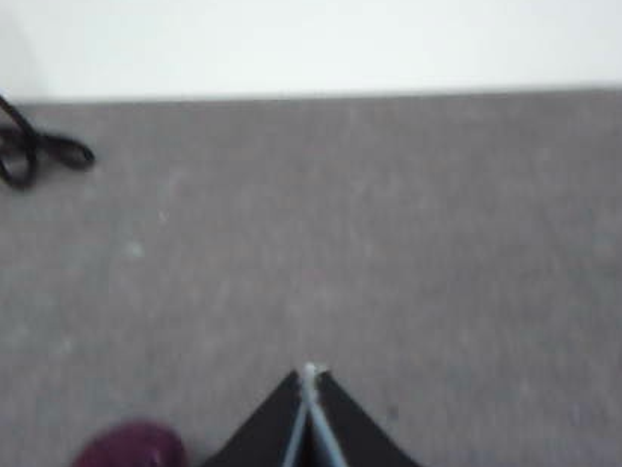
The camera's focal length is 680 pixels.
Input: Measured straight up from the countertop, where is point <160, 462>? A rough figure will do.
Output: It's 4 centimeters up.
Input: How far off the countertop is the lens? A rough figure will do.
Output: It's 22 centimeters up.
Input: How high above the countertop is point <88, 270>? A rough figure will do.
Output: It's 0 centimeters up.
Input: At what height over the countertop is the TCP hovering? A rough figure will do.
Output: I'd estimate 13 centimeters.
